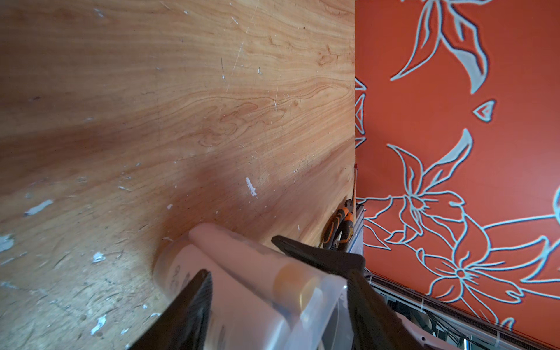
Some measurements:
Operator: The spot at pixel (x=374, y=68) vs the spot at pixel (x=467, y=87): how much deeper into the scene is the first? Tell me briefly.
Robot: Looks like 93 mm.
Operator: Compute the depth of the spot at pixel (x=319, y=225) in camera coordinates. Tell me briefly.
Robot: Somewhere near 401 mm.
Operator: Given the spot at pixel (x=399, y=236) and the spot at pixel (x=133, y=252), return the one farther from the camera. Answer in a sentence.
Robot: The spot at pixel (x=399, y=236), it's more distant.
